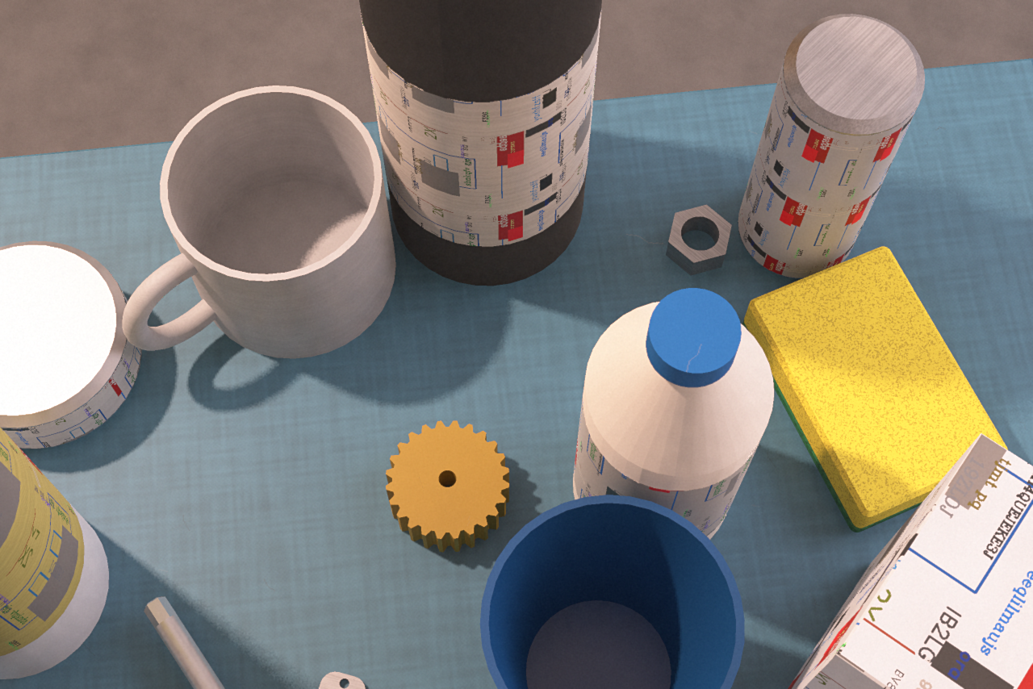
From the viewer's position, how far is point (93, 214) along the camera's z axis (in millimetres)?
702

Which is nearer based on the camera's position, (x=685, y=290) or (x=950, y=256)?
(x=685, y=290)

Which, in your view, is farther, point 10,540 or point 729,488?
point 729,488

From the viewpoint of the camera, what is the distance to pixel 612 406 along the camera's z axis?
20.94 inches

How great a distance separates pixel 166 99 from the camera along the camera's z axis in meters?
1.512

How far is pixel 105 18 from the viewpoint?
154.8 centimetres

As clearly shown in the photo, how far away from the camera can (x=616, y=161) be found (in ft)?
2.338

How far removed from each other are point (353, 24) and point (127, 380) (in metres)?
0.951

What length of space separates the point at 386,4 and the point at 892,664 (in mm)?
265

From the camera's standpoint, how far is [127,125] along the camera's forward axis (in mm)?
1501

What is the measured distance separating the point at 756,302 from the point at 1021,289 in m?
0.127

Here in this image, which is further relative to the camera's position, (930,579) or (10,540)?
(10,540)

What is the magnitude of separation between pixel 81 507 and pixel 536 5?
300 millimetres

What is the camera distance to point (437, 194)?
2.026ft

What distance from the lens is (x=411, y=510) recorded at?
0.627 m

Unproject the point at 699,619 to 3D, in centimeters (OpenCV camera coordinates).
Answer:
(6.8, 10.2, 57.6)

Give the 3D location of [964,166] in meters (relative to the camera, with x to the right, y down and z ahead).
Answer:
(0.207, -0.082, 0.712)
